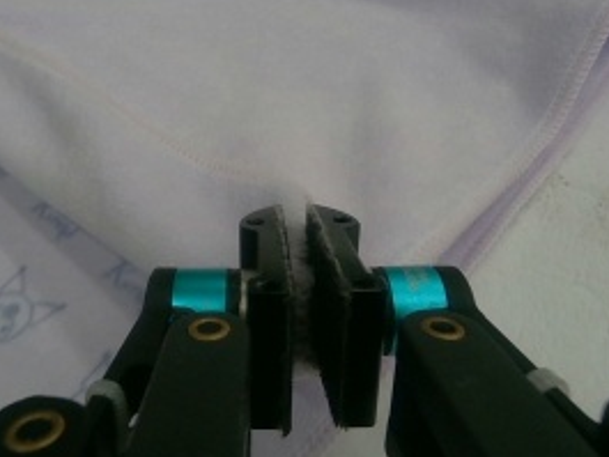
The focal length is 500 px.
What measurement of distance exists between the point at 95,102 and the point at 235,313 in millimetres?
131

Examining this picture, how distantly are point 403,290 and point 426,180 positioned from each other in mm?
91

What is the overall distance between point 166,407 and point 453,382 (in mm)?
35

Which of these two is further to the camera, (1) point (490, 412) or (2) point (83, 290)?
(2) point (83, 290)

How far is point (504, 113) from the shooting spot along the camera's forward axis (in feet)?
0.616

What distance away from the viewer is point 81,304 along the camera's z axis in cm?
15.8

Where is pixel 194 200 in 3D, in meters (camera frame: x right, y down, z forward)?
(-0.034, -0.008, 0.150)

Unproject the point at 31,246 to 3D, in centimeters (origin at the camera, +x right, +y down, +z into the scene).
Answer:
(-10.1, 0.7, 17.3)

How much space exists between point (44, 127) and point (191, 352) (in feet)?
0.492

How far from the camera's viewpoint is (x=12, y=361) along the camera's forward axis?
145mm

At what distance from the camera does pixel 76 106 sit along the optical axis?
0.577 feet

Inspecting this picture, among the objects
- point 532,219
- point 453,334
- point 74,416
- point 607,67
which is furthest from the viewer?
point 607,67

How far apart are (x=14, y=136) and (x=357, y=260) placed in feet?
0.512

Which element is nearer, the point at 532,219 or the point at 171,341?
the point at 171,341

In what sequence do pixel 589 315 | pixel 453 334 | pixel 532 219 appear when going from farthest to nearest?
pixel 532 219
pixel 589 315
pixel 453 334

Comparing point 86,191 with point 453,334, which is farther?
point 86,191

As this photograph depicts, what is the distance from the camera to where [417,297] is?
3.31 inches

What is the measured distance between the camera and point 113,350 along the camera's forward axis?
14.5cm

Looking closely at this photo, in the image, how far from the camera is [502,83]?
19.5 centimetres

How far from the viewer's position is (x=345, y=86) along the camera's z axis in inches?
8.04

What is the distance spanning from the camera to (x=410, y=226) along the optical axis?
0.148 metres

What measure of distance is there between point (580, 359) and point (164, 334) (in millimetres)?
115

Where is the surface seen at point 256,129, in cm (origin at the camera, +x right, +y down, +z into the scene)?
(-1.9, -3.7, 18.9)
